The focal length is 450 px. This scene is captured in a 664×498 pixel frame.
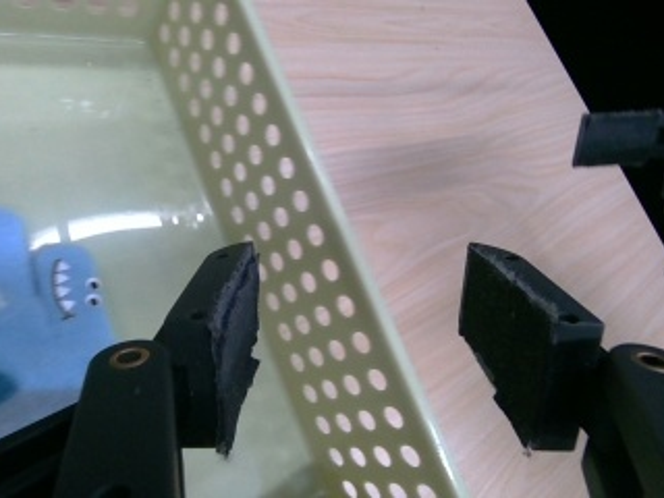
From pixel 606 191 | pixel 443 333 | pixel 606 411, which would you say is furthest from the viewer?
pixel 606 191

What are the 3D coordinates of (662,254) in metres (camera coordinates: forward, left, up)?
(0.537, -0.390, -0.006)

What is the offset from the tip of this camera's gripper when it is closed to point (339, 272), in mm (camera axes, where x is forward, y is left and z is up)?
(60, 4, -2)

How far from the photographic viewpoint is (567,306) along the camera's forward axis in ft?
0.24

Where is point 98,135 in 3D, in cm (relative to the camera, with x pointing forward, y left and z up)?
(21.3, 11.3, 5.4)

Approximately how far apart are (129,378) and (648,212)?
683 millimetres

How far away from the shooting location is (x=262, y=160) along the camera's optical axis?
0.19 metres

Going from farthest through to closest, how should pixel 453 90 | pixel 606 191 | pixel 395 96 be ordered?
1. pixel 606 191
2. pixel 453 90
3. pixel 395 96

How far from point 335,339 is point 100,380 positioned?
128mm

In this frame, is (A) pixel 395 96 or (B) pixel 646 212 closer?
(A) pixel 395 96

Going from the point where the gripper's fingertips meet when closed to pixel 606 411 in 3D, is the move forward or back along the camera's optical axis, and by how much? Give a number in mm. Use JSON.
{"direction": "back", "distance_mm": 46}

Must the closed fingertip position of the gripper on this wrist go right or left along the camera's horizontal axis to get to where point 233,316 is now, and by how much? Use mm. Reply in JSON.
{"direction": "left", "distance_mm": 25}

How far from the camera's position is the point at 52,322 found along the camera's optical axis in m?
0.16

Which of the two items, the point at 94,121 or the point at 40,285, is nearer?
the point at 40,285

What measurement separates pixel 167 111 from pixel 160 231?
0.229 ft

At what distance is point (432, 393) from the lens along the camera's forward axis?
0.27 metres

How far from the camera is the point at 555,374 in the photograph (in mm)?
72

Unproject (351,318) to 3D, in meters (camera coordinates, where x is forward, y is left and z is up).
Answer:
(0.174, -0.007, -0.027)

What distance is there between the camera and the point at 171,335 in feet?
0.23

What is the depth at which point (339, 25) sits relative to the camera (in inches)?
13.76

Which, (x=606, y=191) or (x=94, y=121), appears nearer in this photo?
(x=94, y=121)

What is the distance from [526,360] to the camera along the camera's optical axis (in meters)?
0.08

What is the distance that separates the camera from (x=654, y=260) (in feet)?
1.70

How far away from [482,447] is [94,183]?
10.47 inches

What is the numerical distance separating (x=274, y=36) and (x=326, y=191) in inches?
7.38

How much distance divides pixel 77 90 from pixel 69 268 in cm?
9.6

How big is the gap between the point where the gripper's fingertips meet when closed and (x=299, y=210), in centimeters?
7.6
